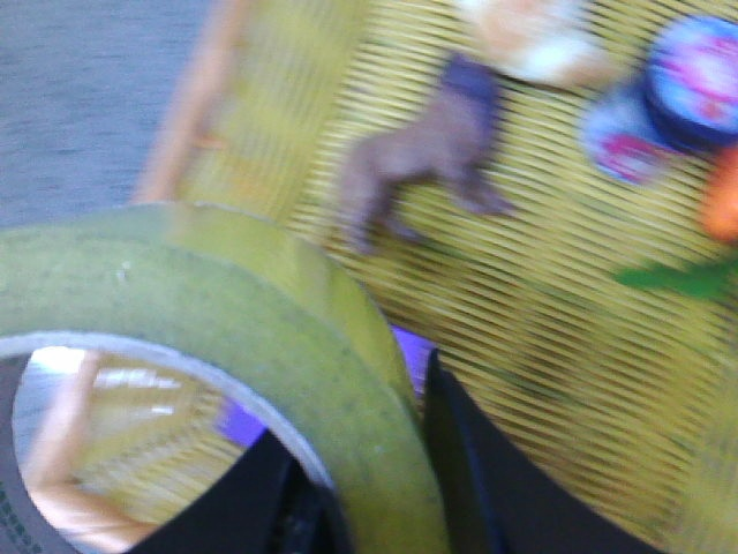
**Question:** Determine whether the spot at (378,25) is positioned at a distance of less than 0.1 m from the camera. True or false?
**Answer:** false

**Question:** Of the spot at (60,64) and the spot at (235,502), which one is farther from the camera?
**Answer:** the spot at (60,64)

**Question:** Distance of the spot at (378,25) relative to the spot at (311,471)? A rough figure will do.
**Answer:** 0.26 m

